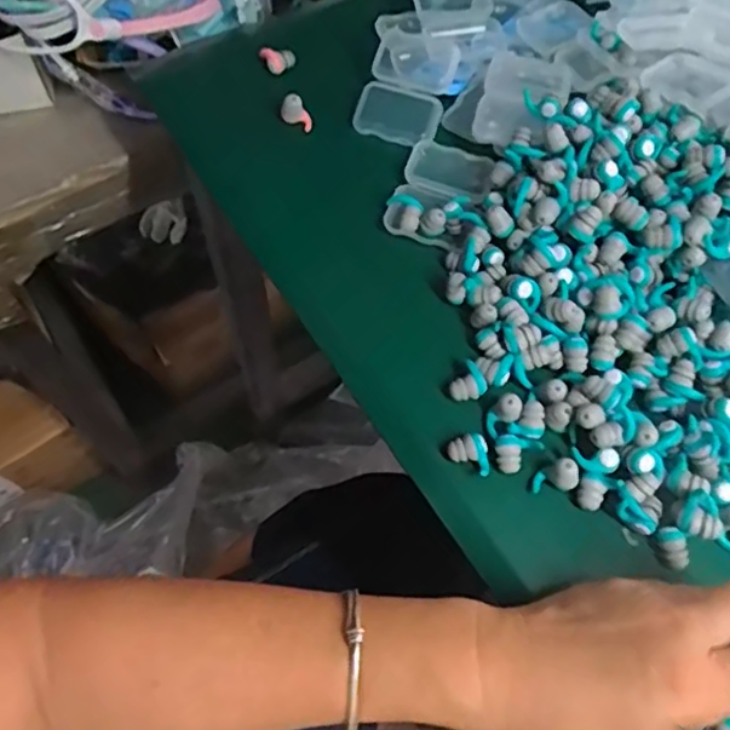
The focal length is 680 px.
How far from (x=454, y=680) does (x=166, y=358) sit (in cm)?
81.0

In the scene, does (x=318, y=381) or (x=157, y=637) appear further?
(x=318, y=381)

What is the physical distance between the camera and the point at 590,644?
0.28 meters

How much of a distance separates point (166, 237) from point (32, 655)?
0.67 m

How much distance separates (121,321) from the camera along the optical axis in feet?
2.95

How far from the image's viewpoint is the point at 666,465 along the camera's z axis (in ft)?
1.15

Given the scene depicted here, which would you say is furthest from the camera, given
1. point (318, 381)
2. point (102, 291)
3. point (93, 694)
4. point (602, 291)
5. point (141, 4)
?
point (318, 381)

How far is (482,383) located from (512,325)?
1.41 inches

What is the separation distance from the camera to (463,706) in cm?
27.1

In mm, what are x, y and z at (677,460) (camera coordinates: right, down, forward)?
(159, 49, 349)

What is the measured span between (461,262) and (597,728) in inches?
9.49

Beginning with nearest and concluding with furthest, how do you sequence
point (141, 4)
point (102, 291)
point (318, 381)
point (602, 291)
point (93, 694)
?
point (93, 694), point (602, 291), point (141, 4), point (102, 291), point (318, 381)

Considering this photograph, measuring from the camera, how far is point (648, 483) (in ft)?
1.12

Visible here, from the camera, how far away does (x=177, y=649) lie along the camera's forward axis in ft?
0.90

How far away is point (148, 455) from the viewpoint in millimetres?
1062

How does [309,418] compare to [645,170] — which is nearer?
[645,170]

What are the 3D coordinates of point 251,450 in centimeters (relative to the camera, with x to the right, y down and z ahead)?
(-17.5, 13.2, 105.6)

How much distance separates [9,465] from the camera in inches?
35.67

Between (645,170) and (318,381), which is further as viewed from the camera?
(318,381)

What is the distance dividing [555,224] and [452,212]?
60 mm

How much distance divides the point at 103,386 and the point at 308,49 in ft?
2.28

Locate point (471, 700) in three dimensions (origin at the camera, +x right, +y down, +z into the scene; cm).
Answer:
(4.2, 13.2, 27.1)

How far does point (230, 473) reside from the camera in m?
1.03
